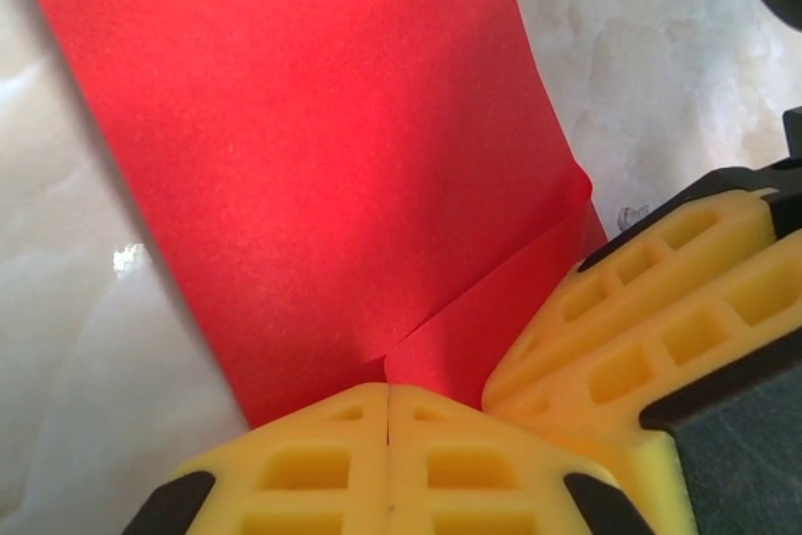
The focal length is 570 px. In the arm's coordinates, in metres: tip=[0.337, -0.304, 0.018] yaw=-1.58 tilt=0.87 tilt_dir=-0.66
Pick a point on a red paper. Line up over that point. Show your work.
Red paper: pixel (289, 33)
Going straight down, the gripper lands at: (388, 413)
Error right in the image ≈ -0.021 m
Error up in the image ≈ 0.063 m
Image right, in the arm's axes = (cos(yaw), sin(yaw)) = (cos(-1.58), sin(-1.58)) = (-0.009, -1.000)
Image up, in the arm's axes = (-sin(yaw), cos(yaw)) = (1.000, -0.009)
Move = error right × image right + error up × image up = -0.021 × (-0.009, -1.000) + 0.063 × (1.000, -0.009) = (0.063, 0.020) m
New position = tip + move = (0.337, -0.304) + (0.063, 0.020) = (0.400, -0.284) m
Distance to move = √(0.063² + 0.020²) = 0.066 m
Lined up before moving (within 0.02 m)? 0.066 ≥ 0.02, so no
